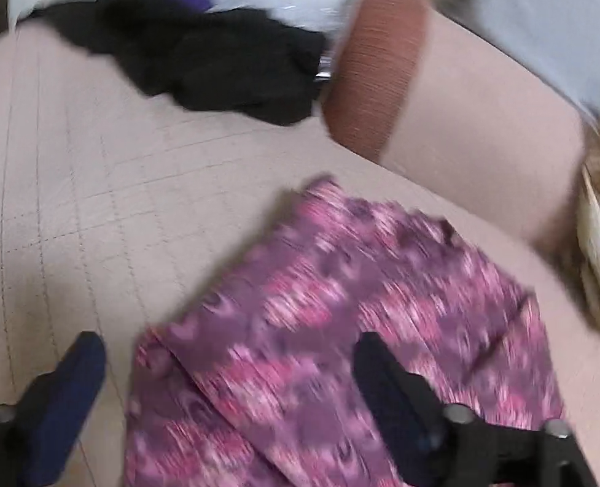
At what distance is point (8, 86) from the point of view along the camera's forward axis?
322 mm

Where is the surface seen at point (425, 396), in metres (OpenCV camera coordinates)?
(0.032, 0.037, 0.085)

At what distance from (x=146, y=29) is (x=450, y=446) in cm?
47.9

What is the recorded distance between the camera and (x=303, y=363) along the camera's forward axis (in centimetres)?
23.3

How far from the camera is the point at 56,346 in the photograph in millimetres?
205

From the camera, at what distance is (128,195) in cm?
30.1

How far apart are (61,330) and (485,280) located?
0.406m

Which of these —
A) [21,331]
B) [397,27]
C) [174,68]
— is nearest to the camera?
[21,331]

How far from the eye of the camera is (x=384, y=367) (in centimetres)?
9.7

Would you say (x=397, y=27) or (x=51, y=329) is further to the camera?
(x=397, y=27)

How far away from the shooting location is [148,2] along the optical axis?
372mm

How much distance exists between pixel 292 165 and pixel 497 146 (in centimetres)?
29.7

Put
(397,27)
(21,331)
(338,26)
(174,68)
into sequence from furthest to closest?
(338,26), (397,27), (174,68), (21,331)

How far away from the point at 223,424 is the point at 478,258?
338mm

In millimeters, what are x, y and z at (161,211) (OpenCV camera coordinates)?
(-116, -27, 304)

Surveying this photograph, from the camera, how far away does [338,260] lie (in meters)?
0.295

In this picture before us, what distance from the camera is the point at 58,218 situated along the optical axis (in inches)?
10.22

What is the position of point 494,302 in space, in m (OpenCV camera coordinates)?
(0.213, 0.063, 0.370)

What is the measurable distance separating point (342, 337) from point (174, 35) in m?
0.362

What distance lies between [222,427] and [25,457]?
0.489ft

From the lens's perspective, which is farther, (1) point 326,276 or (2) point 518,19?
(2) point 518,19

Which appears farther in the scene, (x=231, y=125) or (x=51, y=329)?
(x=231, y=125)

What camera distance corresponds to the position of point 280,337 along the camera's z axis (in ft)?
0.763
